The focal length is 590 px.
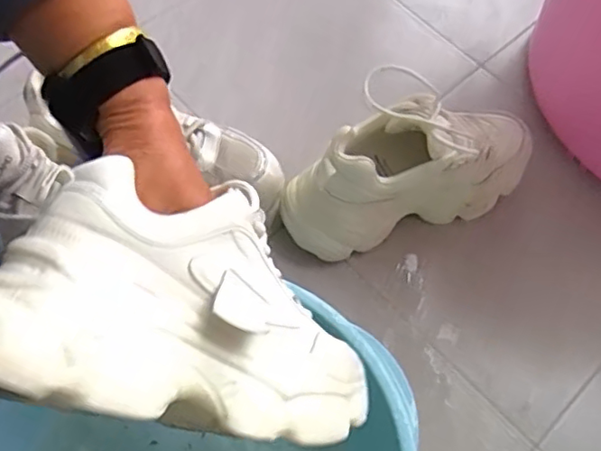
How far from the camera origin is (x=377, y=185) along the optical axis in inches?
19.68

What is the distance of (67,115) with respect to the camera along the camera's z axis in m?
0.345

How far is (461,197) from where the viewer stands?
57.1 cm

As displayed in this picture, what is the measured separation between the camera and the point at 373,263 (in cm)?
58.2

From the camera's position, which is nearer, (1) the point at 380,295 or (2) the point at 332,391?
(2) the point at 332,391

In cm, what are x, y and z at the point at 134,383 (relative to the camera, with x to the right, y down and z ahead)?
(-7.3, 7.0, 26.1)

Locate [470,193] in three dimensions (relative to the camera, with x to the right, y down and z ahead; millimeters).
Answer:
(165, -31, 573)

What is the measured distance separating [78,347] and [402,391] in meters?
0.254

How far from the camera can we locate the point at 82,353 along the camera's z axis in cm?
25.2

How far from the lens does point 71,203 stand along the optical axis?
29.1 cm

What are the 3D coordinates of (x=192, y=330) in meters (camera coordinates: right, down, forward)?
(-0.054, 0.053, 0.296)

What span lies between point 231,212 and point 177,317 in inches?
2.62

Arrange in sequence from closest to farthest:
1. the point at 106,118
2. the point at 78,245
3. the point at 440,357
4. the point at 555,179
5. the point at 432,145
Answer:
the point at 78,245 < the point at 106,118 < the point at 432,145 < the point at 440,357 < the point at 555,179

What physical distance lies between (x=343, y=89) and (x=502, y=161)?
23.3 cm

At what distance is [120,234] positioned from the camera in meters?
0.288

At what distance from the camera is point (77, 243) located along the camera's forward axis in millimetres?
280

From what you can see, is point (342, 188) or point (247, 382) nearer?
point (247, 382)

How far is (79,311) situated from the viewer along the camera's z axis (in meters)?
0.261

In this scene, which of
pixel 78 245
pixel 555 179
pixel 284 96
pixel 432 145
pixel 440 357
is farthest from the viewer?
pixel 284 96

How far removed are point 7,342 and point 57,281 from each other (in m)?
0.035

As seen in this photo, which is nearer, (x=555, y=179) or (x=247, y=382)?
(x=247, y=382)

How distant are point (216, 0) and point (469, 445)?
578 millimetres

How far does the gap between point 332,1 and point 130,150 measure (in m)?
0.502
